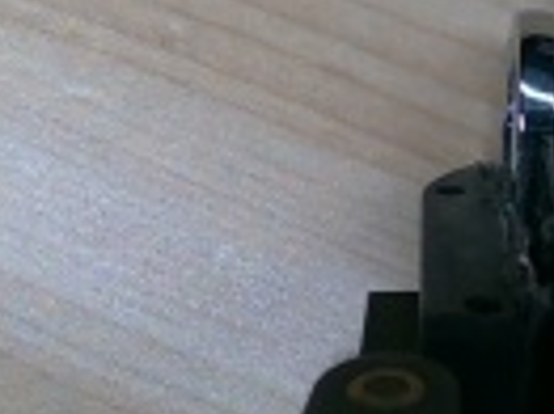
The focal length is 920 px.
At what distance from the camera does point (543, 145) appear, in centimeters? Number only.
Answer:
8.3
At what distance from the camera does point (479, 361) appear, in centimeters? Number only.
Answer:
7.2
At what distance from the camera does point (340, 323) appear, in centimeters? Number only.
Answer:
11.2
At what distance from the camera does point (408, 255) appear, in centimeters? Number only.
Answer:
10.9
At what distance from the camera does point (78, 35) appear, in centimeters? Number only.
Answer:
11.5
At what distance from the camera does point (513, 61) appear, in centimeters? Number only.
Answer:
9.7
